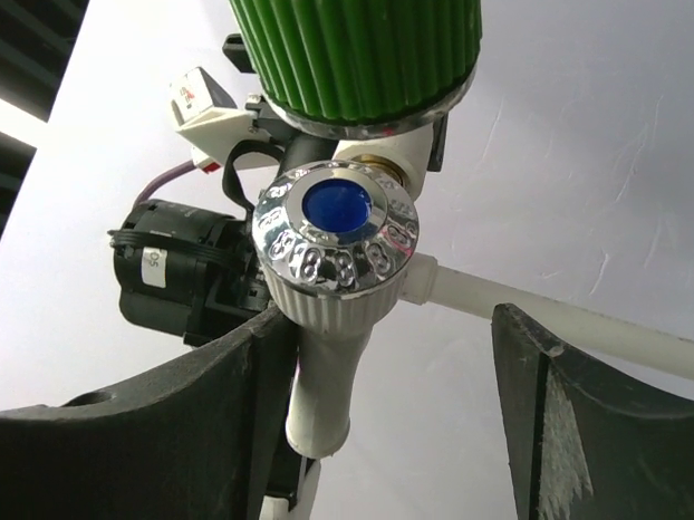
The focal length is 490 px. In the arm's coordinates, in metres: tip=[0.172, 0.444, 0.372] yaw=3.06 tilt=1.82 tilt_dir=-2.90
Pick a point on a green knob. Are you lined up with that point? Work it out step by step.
Green knob: at (364, 50)
Spot straight below the gripper: right of the image
Error right in the image ≈ 0.009 m, ignoring height (the point only appears left of the landing spot because of the viewpoint)
Error up in the image ≈ -0.097 m
Image right, in the arm's axes = (cos(yaw), sin(yaw)) = (cos(3.06), sin(3.06)) = (-0.997, 0.082)
Image up, in the arm's axes = (-sin(yaw), cos(yaw)) = (-0.082, -0.997)
Move = error right × image right + error up × image up = 0.009 × (-0.997, 0.082) + (-0.097) × (-0.082, -0.997) = (-0.001, 0.097) m
New position = tip + move = (0.172, 0.444) + (-0.001, 0.097) = (0.171, 0.541) m
Length of the move = √((-0.001)² + 0.097²) = 0.097 m
Lined up (within 0.02 m)? 0.097 ≥ 0.02, so no
